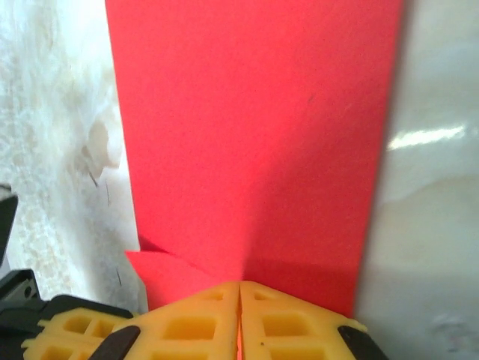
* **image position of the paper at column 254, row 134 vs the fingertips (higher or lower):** higher
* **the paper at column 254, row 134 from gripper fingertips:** 0.050 metres
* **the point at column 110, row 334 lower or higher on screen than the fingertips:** lower
